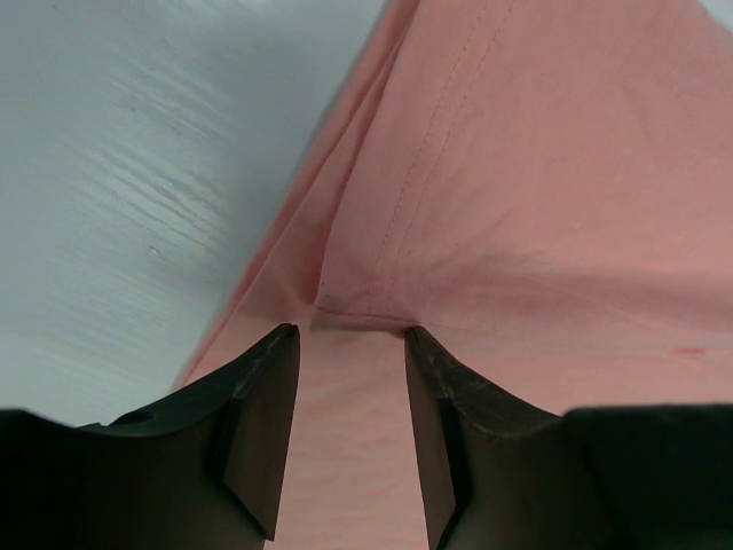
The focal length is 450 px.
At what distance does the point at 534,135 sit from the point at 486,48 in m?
0.031

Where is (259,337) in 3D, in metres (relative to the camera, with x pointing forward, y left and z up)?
(0.162, 0.040, -0.020)

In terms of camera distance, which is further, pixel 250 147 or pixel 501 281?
pixel 501 281

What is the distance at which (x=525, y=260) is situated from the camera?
0.531 feet

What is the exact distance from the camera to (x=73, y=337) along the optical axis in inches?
5.96

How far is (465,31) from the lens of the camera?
12.5 cm

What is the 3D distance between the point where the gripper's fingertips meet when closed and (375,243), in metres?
0.030

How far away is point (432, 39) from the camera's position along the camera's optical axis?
0.409 ft

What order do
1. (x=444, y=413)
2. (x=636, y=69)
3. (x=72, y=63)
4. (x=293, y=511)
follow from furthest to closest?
(x=293, y=511) > (x=636, y=69) > (x=72, y=63) > (x=444, y=413)

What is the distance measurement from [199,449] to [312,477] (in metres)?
0.151

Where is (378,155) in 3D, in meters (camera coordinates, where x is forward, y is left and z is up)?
(0.136, -0.003, 0.038)

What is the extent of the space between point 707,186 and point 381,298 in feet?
0.406

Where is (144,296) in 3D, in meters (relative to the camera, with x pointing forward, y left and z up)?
(0.148, 0.075, -0.005)

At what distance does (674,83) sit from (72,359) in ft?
0.723

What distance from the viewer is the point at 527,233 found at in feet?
0.513

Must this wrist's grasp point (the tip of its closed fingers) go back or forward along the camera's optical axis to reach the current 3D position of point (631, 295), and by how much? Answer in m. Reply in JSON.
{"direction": "forward", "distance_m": 0.026}

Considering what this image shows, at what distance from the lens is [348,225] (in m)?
0.146

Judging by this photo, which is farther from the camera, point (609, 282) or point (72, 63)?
point (609, 282)

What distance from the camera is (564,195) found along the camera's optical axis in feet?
0.499

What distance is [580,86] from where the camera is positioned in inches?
5.40

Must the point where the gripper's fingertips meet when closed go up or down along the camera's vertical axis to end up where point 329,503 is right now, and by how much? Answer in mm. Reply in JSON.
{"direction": "down", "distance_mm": 88}

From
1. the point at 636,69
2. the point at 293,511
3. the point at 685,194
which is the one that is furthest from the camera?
the point at 293,511

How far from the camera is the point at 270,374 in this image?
10.5cm

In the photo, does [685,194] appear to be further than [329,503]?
No

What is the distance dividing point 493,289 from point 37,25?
0.155 meters

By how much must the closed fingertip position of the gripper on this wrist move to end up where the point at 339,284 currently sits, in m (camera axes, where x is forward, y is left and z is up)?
(0.007, 0.005, 0.015)

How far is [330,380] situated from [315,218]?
67 millimetres
